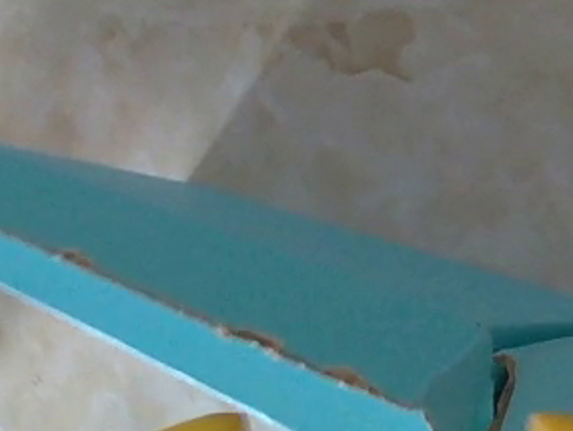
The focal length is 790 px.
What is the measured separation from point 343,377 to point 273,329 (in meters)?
0.019

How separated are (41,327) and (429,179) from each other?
0.219m

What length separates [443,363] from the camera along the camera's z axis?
0.130 metres

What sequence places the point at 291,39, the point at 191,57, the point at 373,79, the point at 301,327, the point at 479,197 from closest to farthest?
1. the point at 301,327
2. the point at 479,197
3. the point at 373,79
4. the point at 291,39
5. the point at 191,57

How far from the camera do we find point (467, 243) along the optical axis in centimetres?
27.2

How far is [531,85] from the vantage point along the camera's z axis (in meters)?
0.260

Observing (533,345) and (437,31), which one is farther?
(437,31)

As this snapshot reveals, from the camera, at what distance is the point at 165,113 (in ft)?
1.185

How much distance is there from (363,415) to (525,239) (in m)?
0.141

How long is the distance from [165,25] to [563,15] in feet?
0.613

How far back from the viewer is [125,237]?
0.185m

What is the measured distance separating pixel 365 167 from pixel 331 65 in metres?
0.044

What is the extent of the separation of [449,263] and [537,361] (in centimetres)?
11.4

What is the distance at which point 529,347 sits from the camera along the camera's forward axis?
15.1 centimetres

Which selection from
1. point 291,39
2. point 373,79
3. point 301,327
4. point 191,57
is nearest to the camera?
point 301,327

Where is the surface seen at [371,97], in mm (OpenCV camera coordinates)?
(33, -45, 297)

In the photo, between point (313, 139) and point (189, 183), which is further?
point (189, 183)

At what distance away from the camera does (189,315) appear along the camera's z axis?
15.2 cm

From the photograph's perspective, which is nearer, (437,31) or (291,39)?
(437,31)

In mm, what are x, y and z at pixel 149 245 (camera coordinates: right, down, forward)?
(-30, 6, 180)

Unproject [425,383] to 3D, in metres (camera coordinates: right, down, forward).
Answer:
(0.022, 0.027, 0.126)

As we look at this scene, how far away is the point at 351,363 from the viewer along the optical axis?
0.435ft

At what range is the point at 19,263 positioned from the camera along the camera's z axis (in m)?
0.199
